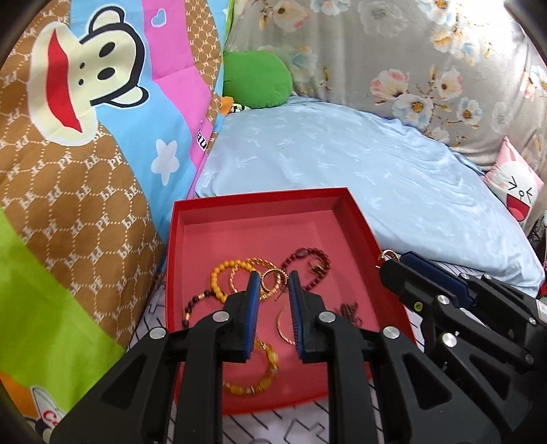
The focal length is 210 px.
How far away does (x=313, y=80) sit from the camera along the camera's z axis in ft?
2.608

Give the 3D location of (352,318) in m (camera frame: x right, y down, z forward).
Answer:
(0.092, 0.111, 0.215)

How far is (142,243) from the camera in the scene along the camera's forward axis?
8.19 inches

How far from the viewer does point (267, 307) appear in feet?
0.737

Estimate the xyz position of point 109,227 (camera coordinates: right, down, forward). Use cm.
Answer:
(-16.7, 0.5, 16.8)

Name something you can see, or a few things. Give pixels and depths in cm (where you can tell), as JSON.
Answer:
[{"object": "amber bracelet", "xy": [267, 372]}, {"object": "shallow red box", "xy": [260, 198], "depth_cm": 27.4}, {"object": "green cushion", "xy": [256, 79], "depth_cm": 66.7}, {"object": "dark red bead bracelet", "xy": [305, 252]}, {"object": "small gold ring", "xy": [272, 273]}, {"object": "cartoon-monkey quilt", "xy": [85, 102]}]

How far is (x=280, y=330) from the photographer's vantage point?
20.8 cm

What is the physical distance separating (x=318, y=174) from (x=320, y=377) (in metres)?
0.345

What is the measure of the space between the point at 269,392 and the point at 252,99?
2.706 feet

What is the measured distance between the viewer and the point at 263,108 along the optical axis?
72.5cm

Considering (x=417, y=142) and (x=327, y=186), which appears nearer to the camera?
(x=327, y=186)

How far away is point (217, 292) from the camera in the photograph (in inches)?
8.59

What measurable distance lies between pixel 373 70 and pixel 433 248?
827mm

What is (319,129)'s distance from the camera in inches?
23.72

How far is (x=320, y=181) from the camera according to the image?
1.254 ft

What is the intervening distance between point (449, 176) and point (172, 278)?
872 millimetres

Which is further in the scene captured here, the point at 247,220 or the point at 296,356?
the point at 247,220

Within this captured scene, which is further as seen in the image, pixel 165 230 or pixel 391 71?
pixel 391 71
